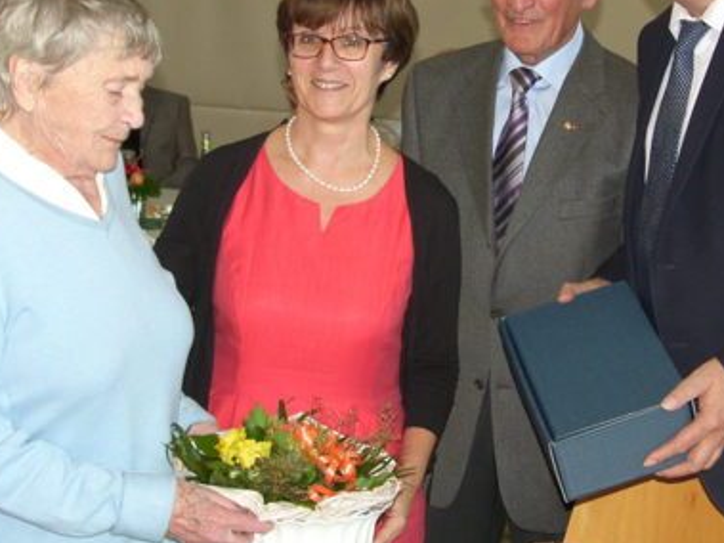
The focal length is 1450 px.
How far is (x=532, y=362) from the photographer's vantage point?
7.72ft

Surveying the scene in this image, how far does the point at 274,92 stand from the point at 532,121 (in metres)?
5.69

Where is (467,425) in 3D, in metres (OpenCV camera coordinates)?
(0.22, 0.33, 3.08)

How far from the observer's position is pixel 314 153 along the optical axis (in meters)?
2.83

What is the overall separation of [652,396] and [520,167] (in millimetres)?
961

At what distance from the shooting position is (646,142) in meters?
2.67

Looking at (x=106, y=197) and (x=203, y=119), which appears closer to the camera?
(x=106, y=197)

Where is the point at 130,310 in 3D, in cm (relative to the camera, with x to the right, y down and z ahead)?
(-34, 6, 215)

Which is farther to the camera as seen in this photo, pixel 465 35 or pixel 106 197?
pixel 465 35

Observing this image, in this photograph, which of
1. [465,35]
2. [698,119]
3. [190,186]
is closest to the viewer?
[698,119]

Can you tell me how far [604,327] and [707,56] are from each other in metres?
0.53

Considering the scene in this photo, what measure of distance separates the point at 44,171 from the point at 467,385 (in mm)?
1256

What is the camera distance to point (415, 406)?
2779mm

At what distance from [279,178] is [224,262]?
20 centimetres

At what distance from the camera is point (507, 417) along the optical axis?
305 centimetres

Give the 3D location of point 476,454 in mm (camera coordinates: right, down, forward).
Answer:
(246, 390, 3104)

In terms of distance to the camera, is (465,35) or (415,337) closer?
(415,337)

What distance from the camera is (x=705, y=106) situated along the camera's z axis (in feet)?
7.90

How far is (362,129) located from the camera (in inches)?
111

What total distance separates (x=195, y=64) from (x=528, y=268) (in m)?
6.25

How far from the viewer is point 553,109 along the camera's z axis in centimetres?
307

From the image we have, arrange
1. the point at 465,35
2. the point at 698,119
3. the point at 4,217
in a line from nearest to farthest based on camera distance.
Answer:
the point at 4,217
the point at 698,119
the point at 465,35

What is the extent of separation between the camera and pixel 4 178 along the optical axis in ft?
6.73
